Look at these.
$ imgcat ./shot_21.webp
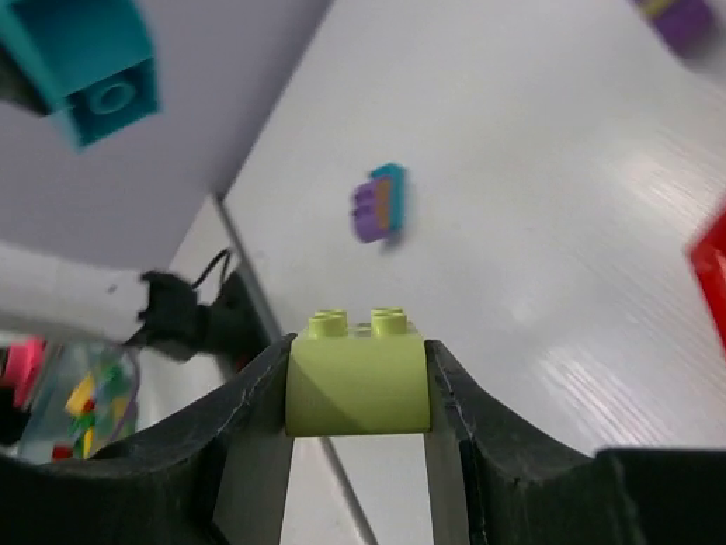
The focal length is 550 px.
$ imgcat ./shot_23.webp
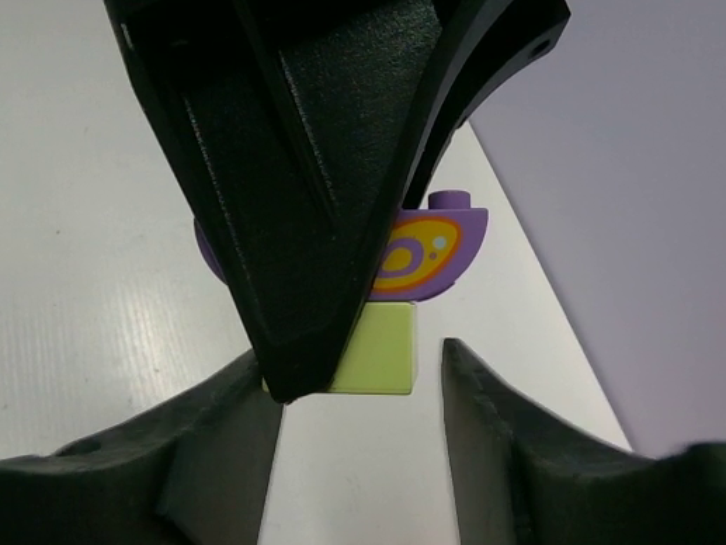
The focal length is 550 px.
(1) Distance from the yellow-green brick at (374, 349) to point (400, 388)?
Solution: 0.4 inches
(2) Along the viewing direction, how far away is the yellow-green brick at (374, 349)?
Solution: 4.4 inches
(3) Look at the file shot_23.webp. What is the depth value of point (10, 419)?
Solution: 14.7 inches
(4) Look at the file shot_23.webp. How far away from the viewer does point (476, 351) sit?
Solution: 21.3 inches
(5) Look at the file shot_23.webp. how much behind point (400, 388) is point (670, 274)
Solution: 15.6 inches
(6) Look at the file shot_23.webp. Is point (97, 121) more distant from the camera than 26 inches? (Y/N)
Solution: N
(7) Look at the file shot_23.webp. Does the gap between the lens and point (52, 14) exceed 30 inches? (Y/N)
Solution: N
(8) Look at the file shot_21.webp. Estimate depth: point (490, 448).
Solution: 2.9 inches
